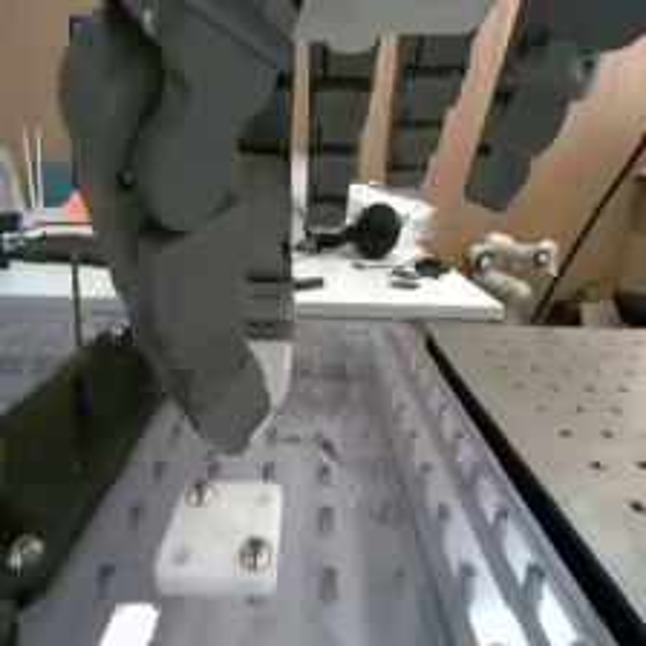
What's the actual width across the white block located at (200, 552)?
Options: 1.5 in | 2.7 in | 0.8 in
1.5 in

